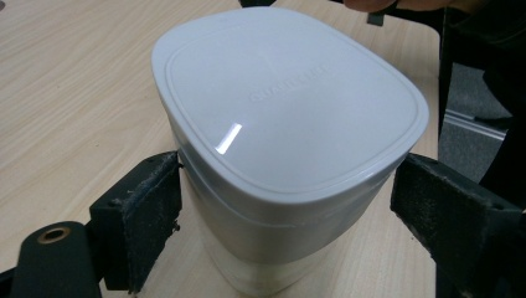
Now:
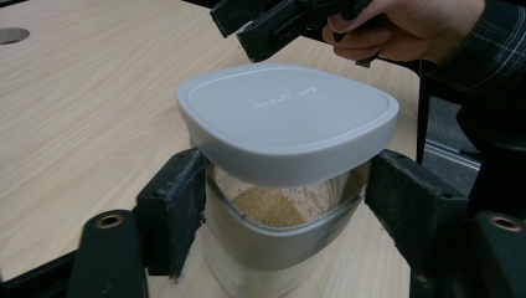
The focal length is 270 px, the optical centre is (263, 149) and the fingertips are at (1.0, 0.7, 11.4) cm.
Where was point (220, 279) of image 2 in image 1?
[220, 269]
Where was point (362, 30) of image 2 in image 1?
out of view
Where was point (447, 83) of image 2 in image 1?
[476, 36]
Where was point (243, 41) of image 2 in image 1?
out of view
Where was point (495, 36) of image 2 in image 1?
out of view
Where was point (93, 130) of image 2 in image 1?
[78, 108]
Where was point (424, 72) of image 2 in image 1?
[451, 24]
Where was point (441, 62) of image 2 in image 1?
[471, 10]
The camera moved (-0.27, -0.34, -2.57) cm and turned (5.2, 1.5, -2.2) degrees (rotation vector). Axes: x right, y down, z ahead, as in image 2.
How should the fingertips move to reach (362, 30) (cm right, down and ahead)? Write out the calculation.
Same point in image 1: out of view, so can't triangulate
Estimated depth ≈ 22.4 cm
Right of the camera = (x − centre x) × depth ÷ focal length = (362 − 263) × 22.4 ÷ 270 = 8.2 cm
Down from the camera = (y − centre y) × depth ÷ focal length = (30 − 149) × 22.4 ÷ 270 = -9.9 cm
Offset = (right, down, depth) − fingertips = (8.2, -9.9, 22.4) − (1.0, 0.7, 11.4) = (7.2, -10.6, 11.0) cm
Between the fingers? no
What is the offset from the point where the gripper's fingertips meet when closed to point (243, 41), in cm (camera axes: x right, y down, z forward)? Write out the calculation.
Same point in image 1: out of view, so can't triangulate
Estimated depth ≈ 16.4 cm
Right of the camera = (x − centre x) × depth ÷ focal length = (243 − 263) × 16.4 ÷ 270 = -1.2 cm
Down from the camera = (y − centre y) × depth ÷ focal length = (41 − 149) × 16.4 ÷ 270 = -6.6 cm
Offset = (right, down, depth) − fingertips = (-1.2, -6.6, 16.4) − (1.0, 0.7, 11.4) = (-2.2, -7.3, 5.0) cm
Between the fingers? no
